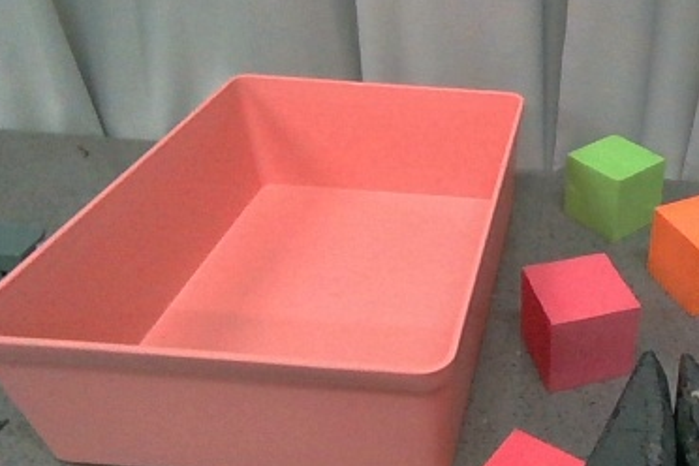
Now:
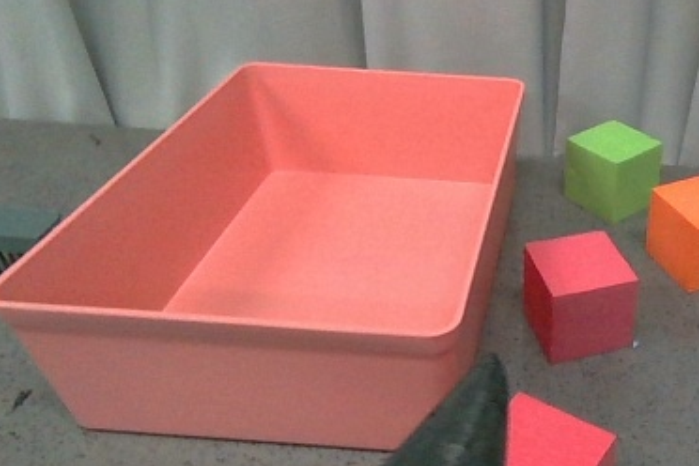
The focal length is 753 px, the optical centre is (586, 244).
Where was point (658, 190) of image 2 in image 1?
[661, 210]
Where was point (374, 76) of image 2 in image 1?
[370, 88]
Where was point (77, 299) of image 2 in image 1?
[56, 327]
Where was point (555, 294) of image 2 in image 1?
[554, 321]
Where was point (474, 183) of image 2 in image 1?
[472, 200]
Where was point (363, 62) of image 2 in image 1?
[358, 74]
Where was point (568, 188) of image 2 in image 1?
[568, 204]
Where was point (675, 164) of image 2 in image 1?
[678, 179]
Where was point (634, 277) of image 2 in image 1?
[636, 303]
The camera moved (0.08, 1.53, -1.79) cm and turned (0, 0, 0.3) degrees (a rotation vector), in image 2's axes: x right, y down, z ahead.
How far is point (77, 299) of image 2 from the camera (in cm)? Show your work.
In image 1: (56, 327)
Lens distortion: too large to triangulate
Estimated depth ≈ 42.8 cm
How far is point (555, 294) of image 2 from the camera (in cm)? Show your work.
In image 1: (554, 321)
Lens distortion: small
Without the rotation = (554, 321) rotated by (0, 0, -0.3) degrees = (554, 321)
Parallax in y = 321 - 294 = 27 px
Pixels from centre = 321 - 244 = 77 px
Depth = (focal length × move down - pixels from centre × move ahead) / parallax = (753 × 1.53 - 77 × (-1.79)) / 27 = (1152.09 - (-137.83)) / 27 = 1289.92 / 27 = 47.8 cm
